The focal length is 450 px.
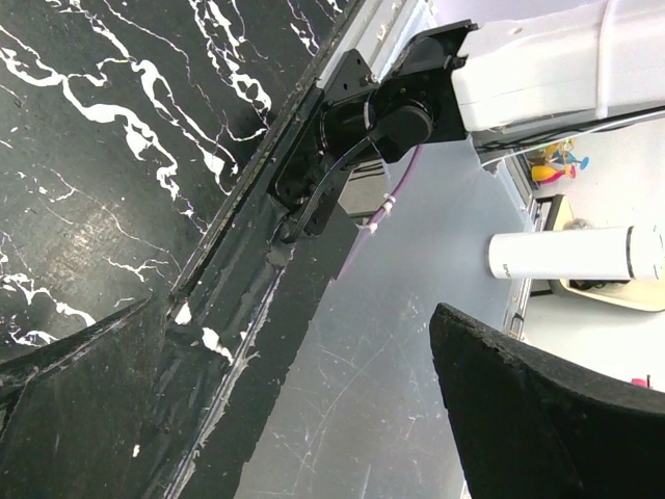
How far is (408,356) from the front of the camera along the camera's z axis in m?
0.532

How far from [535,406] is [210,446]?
0.971ft

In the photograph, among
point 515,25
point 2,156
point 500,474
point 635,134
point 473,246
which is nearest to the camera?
point 500,474

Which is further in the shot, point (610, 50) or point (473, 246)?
point (473, 246)

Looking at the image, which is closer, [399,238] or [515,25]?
[515,25]

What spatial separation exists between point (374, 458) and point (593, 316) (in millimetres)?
2256

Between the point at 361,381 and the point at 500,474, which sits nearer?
the point at 500,474

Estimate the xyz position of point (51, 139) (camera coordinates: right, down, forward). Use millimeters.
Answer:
(-167, -65, 254)

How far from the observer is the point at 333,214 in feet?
1.443

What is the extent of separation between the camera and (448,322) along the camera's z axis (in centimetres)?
13.2

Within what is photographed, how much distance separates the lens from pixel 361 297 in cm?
47.0

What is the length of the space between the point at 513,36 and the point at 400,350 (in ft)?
1.099

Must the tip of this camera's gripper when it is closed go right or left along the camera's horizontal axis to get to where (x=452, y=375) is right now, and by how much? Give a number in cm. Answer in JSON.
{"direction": "right", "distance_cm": 4.6}

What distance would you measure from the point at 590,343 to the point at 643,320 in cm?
24.9

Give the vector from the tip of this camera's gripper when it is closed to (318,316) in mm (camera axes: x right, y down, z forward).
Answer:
(-1, 42, 271)

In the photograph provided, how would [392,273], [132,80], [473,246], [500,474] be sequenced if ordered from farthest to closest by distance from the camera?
1. [473,246]
2. [392,273]
3. [132,80]
4. [500,474]

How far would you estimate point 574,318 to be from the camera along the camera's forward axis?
238.5 centimetres

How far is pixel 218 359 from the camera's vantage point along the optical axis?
1.103 ft

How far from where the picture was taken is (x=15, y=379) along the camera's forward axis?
0.078m

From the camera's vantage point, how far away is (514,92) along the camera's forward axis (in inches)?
12.69

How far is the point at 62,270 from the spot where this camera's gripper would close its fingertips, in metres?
0.183

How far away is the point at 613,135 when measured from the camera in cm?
284.9

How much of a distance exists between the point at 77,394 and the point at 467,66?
317 mm

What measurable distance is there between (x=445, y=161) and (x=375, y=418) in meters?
0.348

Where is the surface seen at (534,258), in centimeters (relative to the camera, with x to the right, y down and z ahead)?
(29.1, 1.3, 67.0)

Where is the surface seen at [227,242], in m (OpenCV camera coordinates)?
(-0.083, -0.005, 0.348)

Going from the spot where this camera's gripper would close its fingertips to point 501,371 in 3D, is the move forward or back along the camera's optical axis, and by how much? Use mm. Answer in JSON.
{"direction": "back", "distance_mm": 51}
